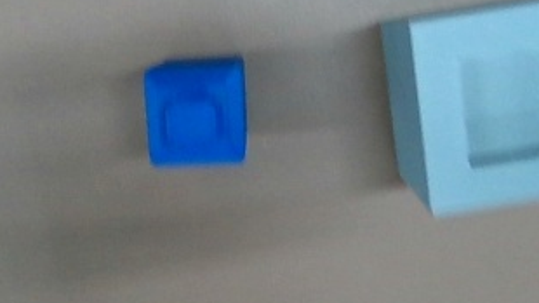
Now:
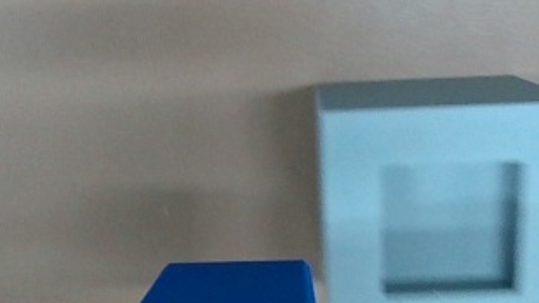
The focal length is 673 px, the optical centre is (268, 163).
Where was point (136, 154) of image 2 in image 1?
hidden
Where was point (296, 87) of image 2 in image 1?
[364, 26]
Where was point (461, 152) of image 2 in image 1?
[519, 43]
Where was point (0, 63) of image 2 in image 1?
[116, 34]
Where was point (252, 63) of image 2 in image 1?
[326, 9]
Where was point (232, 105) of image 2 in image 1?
[312, 46]
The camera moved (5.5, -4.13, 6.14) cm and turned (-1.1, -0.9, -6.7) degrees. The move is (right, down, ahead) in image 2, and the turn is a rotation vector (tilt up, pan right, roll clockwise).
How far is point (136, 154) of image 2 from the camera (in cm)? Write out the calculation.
Same point in image 1: hidden, so can't triangulate
Depth by eye ≈ 31.8 cm
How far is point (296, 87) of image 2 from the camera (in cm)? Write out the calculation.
Same point in image 1: (364, 26)
Lens distortion: small
Without the rotation = (364, 26) rotated by (1.1, 0.9, 6.7) degrees = (391, 25)
Parallax in x = 391 - 296 = 95 px
Pixels from centre = 391 - 268 = 123 px
Depth = (focal length * move right - pixels from centre * move ahead) / parallax = (673 * 5.5 - 123 * 6.14) / 95 = (3701.5 - 755.22) / 95 = 2946.28 / 95 = 31.0 cm
